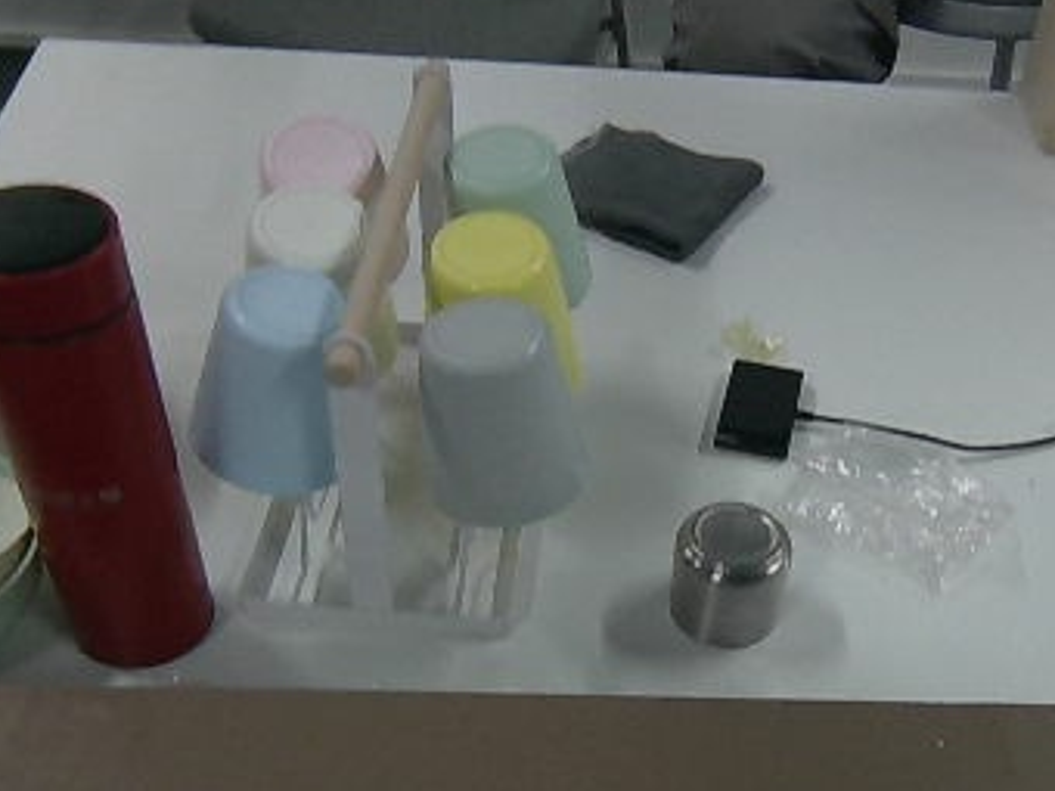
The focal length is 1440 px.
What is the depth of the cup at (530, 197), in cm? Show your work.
Actual size ≈ 8.3 cm
Opposite edges: (460, 137), (585, 244)
Size in pixels = √((585 − 460)² + (244 − 137)²) = 165 px
Depth = focal length × actual size ÷ size in pixels = 1440 × 8.3 ÷ 165 = 72.4 cm
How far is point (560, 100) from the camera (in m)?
1.068
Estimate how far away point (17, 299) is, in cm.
52.0
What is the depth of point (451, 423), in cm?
61.9
